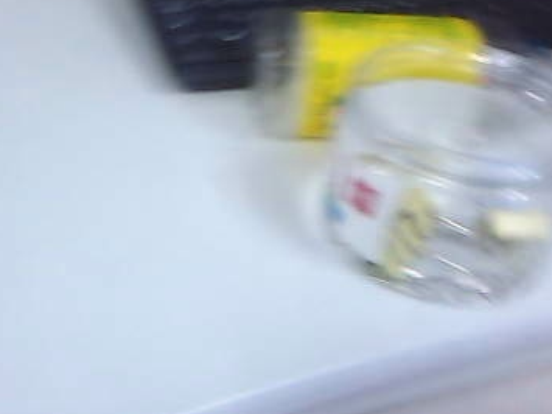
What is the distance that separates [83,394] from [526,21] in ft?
1.207

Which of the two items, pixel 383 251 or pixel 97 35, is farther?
pixel 97 35

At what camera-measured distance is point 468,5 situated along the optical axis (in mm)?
463

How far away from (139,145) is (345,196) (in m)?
0.115

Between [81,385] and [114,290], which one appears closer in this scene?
[81,385]

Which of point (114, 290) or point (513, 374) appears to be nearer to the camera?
point (114, 290)

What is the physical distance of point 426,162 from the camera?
261mm

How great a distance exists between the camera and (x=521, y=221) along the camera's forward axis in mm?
275

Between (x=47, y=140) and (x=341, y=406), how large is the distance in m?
0.187

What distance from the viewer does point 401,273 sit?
28.8 centimetres

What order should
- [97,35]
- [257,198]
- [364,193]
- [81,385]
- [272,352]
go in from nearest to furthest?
[81,385], [272,352], [364,193], [257,198], [97,35]

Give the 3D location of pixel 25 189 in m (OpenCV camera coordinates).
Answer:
(-0.112, -0.008, 0.310)

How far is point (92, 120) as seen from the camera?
360mm

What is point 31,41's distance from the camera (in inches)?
16.53

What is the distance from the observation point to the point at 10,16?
1.447ft

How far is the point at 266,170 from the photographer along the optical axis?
344mm

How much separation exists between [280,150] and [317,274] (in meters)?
0.090

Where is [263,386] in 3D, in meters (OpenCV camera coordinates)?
(-0.004, 0.061, 0.245)

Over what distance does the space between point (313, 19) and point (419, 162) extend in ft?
0.391

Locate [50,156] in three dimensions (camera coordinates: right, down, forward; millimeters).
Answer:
(-108, -24, 331)

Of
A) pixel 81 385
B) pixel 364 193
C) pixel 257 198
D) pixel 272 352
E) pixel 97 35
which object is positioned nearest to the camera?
pixel 81 385

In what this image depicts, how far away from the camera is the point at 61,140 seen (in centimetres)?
34.3
